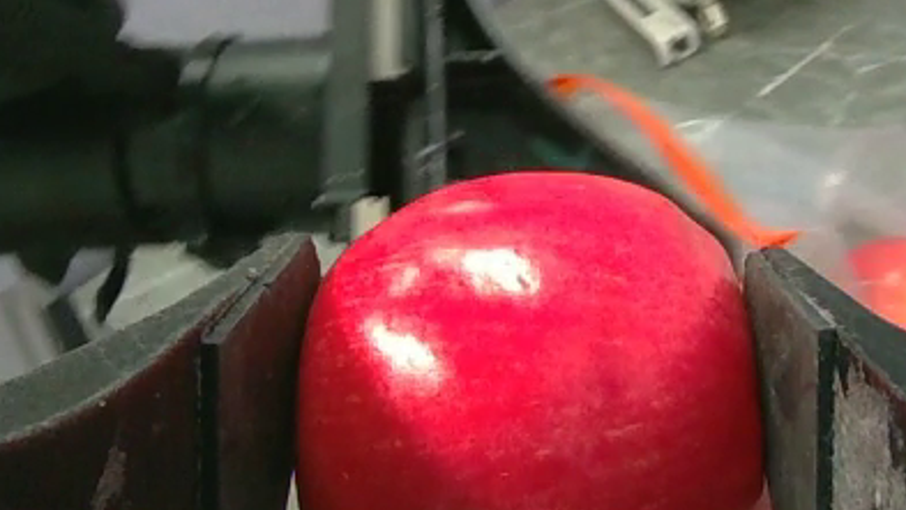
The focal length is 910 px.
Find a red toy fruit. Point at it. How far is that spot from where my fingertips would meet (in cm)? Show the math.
Where the fingertips would meet: at (556, 253), depth ≈ 14.9 cm
Red toy fruit: at (524, 423), depth ≈ 11.0 cm
Ahead = object depth - fingertip depth = 11.0 - 14.9 = -3.9 cm
Right of the fingertips ≈ -0.3 cm
Down from the fingertips ≈ 1.6 cm
Distance = sqrt(ahead^2 + right^2 + down^2) = sqrt((-3.9)^2 + (-0.3)^2 + 1.6^2) = 4.2 cm
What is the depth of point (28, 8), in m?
0.190
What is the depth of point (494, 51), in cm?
24.1
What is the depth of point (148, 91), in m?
0.229
